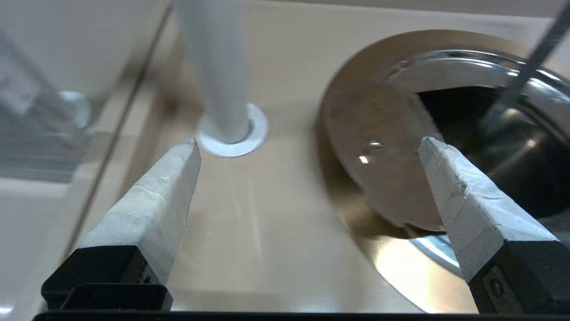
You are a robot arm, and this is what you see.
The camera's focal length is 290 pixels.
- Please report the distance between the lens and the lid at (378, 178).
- The depth is 8.9in.
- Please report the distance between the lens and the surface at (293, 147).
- The depth is 9.8in.
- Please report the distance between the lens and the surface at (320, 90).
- The depth is 11.1in.
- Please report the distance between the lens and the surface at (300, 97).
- The depth is 10.9in.
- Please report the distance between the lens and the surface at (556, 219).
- The depth is 8.6in.
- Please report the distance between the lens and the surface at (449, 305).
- The depth is 7.3in.
